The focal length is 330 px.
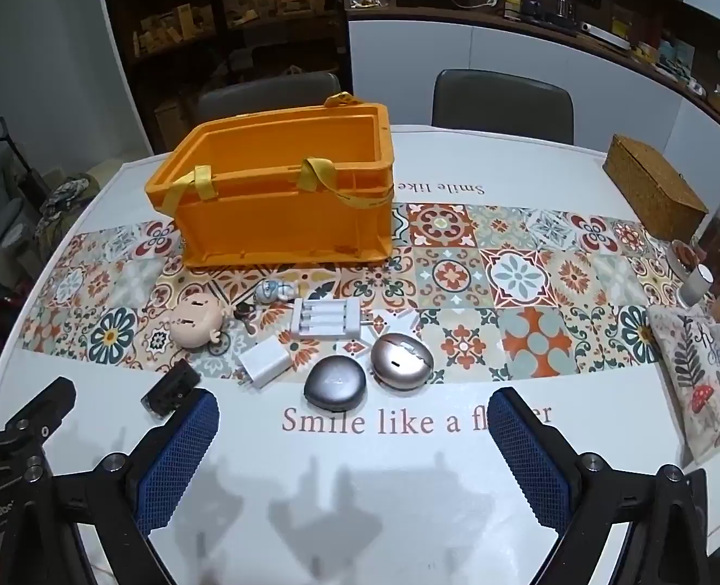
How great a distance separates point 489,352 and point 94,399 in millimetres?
488

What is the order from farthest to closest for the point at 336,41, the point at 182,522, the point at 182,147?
1. the point at 336,41
2. the point at 182,147
3. the point at 182,522

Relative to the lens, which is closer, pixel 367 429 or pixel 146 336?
pixel 367 429

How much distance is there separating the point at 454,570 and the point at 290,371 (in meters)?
0.260

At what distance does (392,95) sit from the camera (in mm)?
972

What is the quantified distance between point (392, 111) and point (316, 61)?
0.436m

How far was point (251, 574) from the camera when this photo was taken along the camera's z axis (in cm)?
20.9

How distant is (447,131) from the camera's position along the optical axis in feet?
2.211

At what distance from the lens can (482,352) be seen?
343 millimetres

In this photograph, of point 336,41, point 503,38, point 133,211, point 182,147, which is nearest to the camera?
point 182,147

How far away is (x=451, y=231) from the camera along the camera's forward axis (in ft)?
1.519

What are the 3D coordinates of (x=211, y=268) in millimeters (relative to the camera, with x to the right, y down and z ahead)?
(-208, -34, 438)

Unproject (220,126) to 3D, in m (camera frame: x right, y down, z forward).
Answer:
(-0.213, -0.257, 0.438)

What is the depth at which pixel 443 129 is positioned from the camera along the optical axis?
0.679 m

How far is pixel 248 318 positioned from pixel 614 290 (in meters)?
0.506

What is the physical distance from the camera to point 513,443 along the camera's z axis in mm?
93

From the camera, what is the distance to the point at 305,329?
361mm

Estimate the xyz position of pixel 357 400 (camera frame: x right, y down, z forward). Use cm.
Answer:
(-0.2, 10.0, 30.1)

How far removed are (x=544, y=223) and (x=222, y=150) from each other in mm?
527

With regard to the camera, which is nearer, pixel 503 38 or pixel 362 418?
pixel 362 418

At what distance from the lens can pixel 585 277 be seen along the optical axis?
0.403 metres

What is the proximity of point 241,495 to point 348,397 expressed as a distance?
14.3 cm
